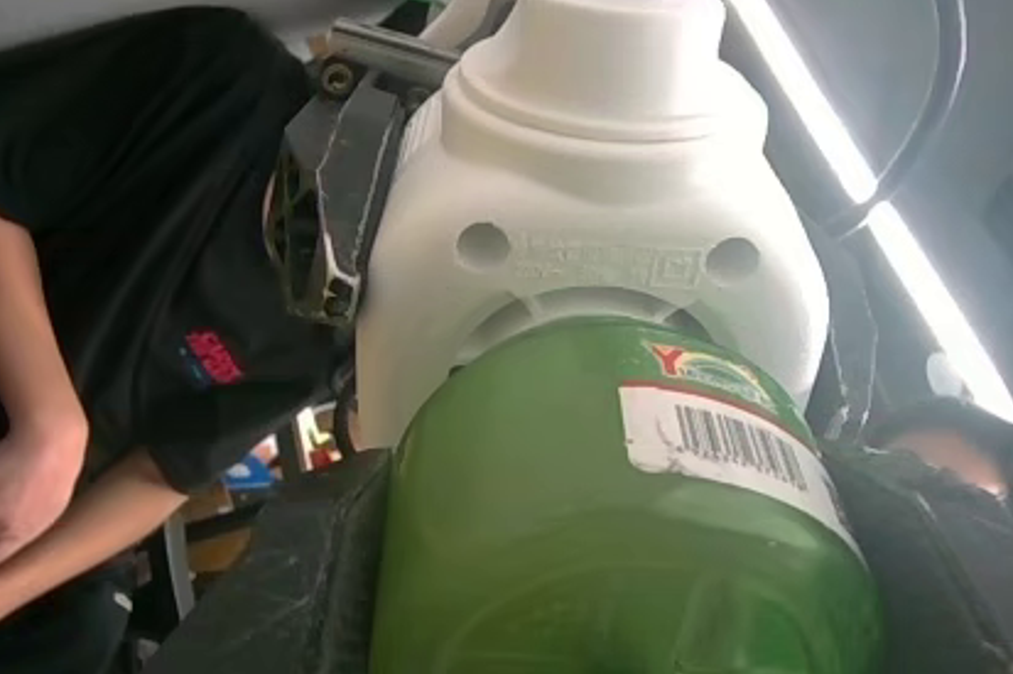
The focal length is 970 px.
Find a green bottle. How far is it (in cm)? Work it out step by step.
Pixel: (626, 636)
Edge pixels: (386, 548), (875, 608)
Apparent span = sqrt((875 - 386)**2 + (608 - 548)**2) = 493 px
Real span ~ 3.9 cm
Distance from the camera = focal length * real span / apparent span = 970 * 3.9 / 493 = 7.7 cm
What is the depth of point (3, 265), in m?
0.815
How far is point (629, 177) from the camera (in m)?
0.095
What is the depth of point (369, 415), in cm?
11.2
